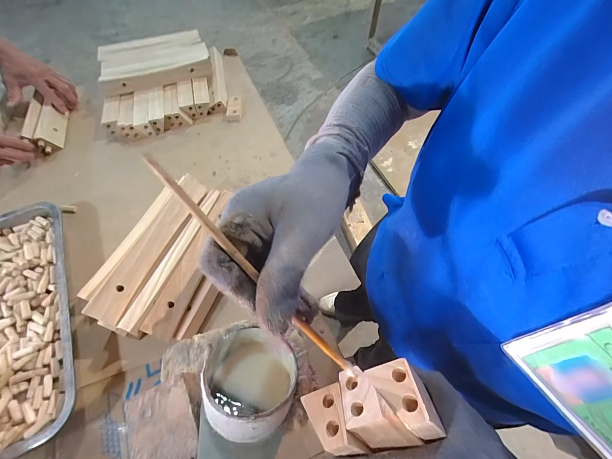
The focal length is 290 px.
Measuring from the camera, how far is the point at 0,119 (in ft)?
2.246

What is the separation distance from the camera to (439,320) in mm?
252

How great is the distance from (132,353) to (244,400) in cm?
27.0

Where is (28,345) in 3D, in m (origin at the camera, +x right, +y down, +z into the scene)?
(-0.419, 0.175, 0.432)

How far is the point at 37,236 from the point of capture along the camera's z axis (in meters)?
0.513

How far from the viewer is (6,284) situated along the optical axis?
458 millimetres

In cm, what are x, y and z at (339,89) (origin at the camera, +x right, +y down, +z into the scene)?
(22.7, -95.0, 193.6)

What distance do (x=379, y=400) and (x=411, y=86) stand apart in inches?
10.39

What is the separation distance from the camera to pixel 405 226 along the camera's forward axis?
28.5 centimetres

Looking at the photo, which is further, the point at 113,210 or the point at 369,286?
the point at 113,210

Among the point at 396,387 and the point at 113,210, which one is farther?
the point at 113,210

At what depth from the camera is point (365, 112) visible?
10.48 inches

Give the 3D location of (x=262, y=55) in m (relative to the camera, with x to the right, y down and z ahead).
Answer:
(-0.340, -1.357, 2.227)

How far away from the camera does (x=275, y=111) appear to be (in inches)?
71.19

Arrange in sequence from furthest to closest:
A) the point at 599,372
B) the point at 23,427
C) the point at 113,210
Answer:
the point at 113,210
the point at 23,427
the point at 599,372

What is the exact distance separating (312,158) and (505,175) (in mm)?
127

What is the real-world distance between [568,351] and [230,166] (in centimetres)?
59.2

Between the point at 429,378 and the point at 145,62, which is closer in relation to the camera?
the point at 429,378

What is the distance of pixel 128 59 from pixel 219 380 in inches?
32.84

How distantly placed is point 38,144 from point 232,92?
47.4 centimetres

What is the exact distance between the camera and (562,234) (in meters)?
0.164

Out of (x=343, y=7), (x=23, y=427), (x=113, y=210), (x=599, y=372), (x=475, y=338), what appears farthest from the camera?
(x=343, y=7)

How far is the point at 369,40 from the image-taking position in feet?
6.363
